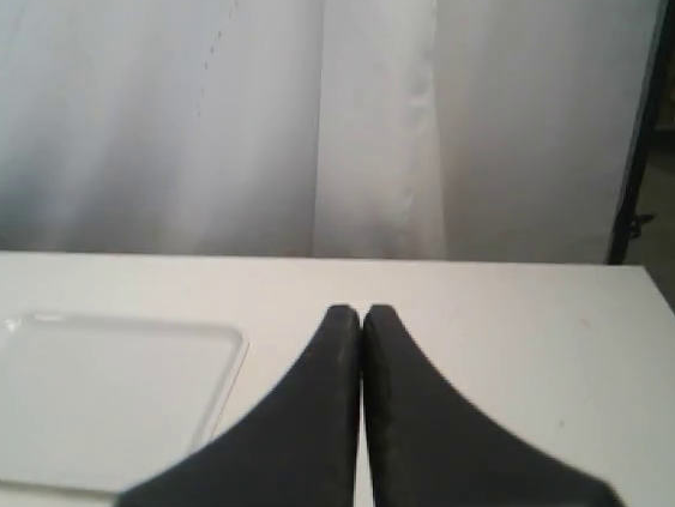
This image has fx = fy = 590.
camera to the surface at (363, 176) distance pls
754 mm
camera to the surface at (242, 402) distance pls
521 mm
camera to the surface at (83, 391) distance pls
537 mm
